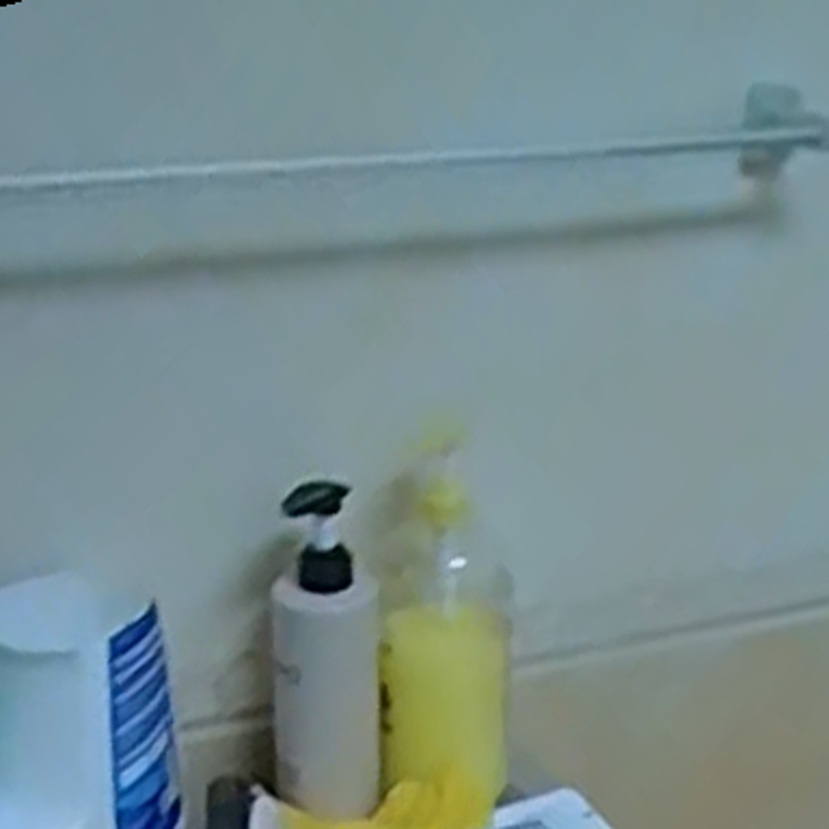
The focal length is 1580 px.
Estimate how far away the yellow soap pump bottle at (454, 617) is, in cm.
101.5
